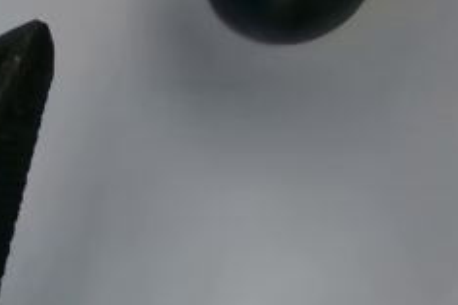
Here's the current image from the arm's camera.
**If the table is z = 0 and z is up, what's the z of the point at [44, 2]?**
around 0.0 cm

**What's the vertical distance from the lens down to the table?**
around 19.9 cm

